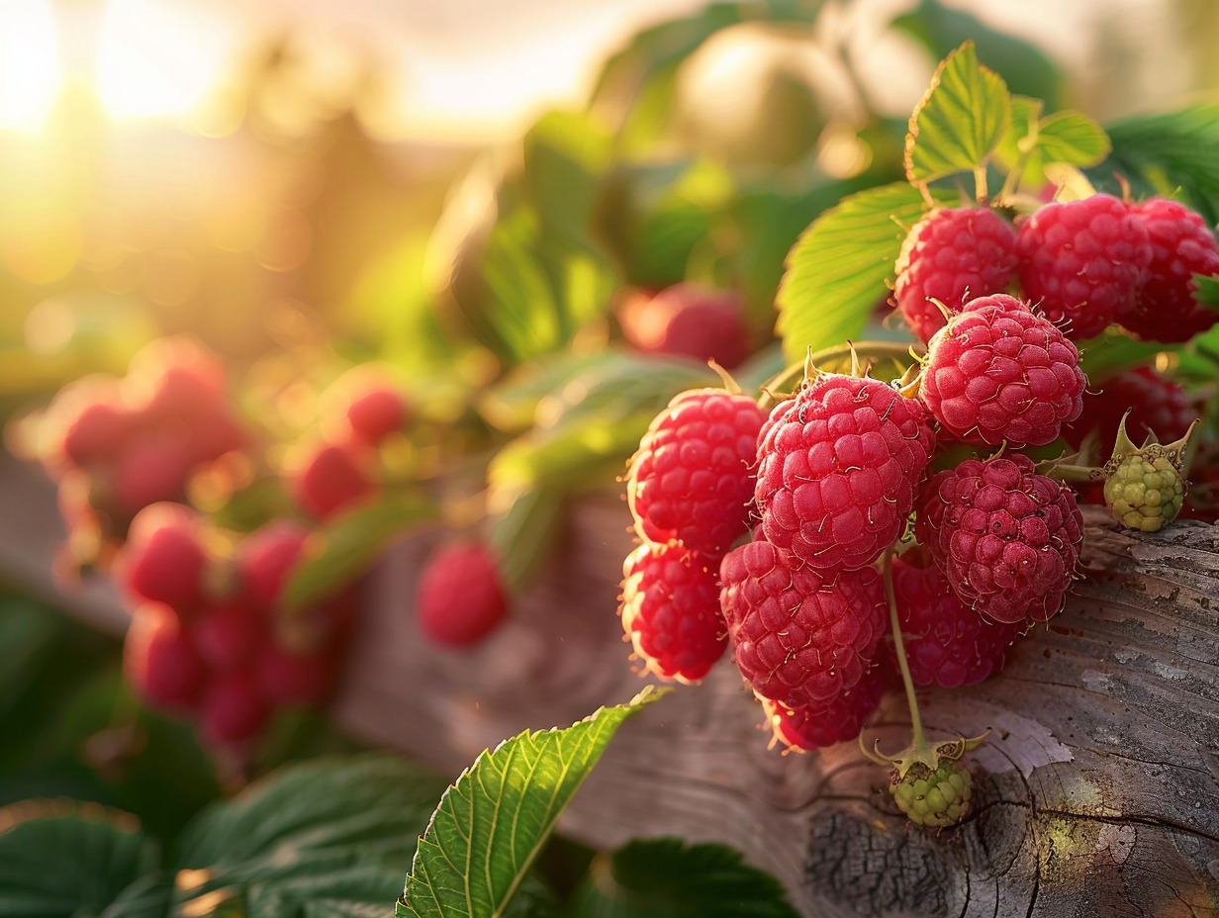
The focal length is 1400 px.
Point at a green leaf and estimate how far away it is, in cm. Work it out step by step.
Position in the image: (844, 267)
Opposite edges: (784, 352), (904, 183)
Size in pixels = sqrt((904 - 784)**2 + (352 - 183)**2) = 207 px
Real size ~ 3.0 cm
Distance from the camera = focal length * real size / size in pixels = 1400 * 3.0 / 207 = 20.3 cm
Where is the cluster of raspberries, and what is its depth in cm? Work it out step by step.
Position in the image: (852, 524)
Opposite edges: (633, 638), (1078, 411)
Size in pixels = sqrt((1078 - 633)**2 + (638 - 411)**2) = 500 px
Real size ~ 6.1 cm
Distance from the camera = focal length * real size / size in pixels = 1400 * 6.1 / 500 = 17.1 cm
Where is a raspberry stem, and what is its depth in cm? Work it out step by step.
Position in the image: (901, 655)
Opposite edges: (889, 547), (920, 748)
Size in pixels = sqrt((920 - 889)**2 + (748 - 547)**2) = 203 px
Real size ~ 2.5 cm
Distance from the camera = focal length * real size / size in pixels = 1400 * 2.5 / 203 = 17.2 cm
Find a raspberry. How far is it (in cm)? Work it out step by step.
Position in the image: (840, 471)
Opposite edges: (803, 561), (877, 383)
Size in pixels = sqrt((877 - 803)**2 + (561 - 383)**2) = 193 px
Real size ~ 2.2 cm
Distance from the camera = focal length * real size / size in pixels = 1400 * 2.2 / 193 = 16.0 cm
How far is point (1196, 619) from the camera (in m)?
0.172
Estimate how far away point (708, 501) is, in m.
0.179
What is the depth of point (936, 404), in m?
0.166
